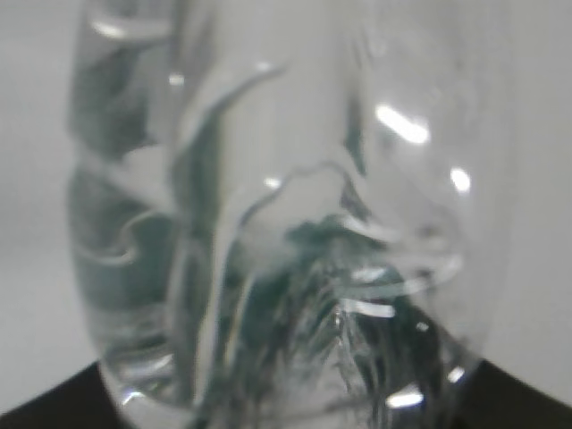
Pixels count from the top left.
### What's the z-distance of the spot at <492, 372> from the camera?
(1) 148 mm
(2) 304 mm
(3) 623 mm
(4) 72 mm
(4)

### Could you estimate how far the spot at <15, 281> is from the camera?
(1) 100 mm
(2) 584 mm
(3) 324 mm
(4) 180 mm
(3)

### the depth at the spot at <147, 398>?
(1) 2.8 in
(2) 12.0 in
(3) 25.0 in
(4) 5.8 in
(1)

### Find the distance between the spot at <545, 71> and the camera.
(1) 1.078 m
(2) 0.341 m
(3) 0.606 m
(2)

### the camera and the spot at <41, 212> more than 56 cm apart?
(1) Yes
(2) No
(2)

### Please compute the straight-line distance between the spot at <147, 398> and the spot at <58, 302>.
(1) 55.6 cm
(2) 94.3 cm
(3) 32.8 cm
(3)

